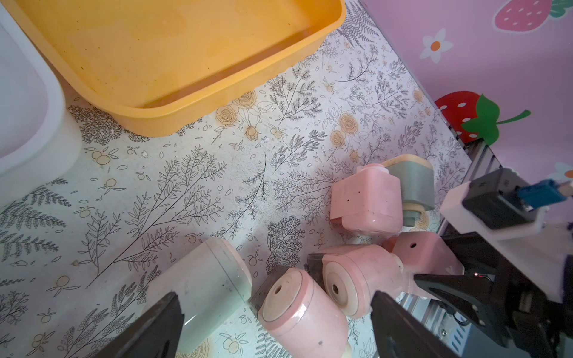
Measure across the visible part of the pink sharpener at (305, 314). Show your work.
Actual span ≈ 5.2 cm
Edges: (277, 341), (327, 295)
Apparent span = √((327 - 277)² + (341 - 295)²) = 68 px
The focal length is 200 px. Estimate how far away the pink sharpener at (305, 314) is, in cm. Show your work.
Depth = focal length × actual span / apparent span = 200 × 5.2 / 68 = 15.3 cm
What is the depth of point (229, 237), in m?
0.23
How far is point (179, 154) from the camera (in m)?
0.23
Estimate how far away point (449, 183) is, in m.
0.38
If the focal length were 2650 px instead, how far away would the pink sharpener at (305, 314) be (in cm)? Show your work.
Depth = focal length × actual span / apparent span = 2650 × 5.2 / 68 = 202.6 cm
